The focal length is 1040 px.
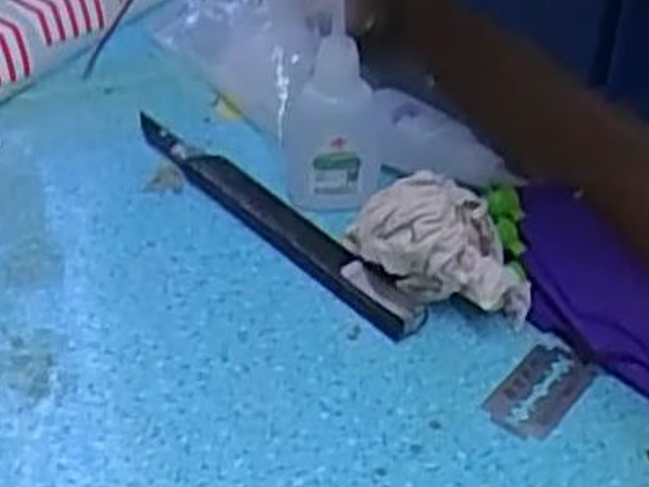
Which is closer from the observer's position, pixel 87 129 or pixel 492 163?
pixel 492 163

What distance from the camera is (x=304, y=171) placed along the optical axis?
1.304ft

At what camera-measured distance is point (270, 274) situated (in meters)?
0.366

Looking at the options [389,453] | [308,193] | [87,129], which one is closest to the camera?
[389,453]

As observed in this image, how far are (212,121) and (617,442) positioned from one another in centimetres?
22.9

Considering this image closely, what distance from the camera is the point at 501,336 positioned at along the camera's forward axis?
34.5cm

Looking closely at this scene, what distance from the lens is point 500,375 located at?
0.332 metres

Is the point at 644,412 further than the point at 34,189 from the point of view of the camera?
No

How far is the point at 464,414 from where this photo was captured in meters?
0.318

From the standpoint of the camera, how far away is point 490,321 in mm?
348

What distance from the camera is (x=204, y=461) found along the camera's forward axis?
0.302 meters

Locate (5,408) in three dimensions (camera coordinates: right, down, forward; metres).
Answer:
(-0.097, 0.050, 0.315)

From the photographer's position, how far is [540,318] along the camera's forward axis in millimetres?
347

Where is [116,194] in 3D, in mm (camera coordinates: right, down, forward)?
(-80, -19, 401)

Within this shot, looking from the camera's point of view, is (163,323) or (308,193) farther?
(308,193)

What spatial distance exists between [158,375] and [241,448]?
4.1 cm

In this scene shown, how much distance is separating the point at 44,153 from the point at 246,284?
4.65 inches

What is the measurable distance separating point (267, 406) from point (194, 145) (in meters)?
0.144

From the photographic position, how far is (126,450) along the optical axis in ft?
1.001

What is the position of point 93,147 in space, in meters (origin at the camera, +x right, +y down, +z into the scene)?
(-0.095, -0.039, 0.426)

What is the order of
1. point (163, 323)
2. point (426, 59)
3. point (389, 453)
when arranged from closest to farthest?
1. point (389, 453)
2. point (163, 323)
3. point (426, 59)

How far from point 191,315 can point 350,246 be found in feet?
0.204

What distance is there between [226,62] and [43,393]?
18.3 centimetres
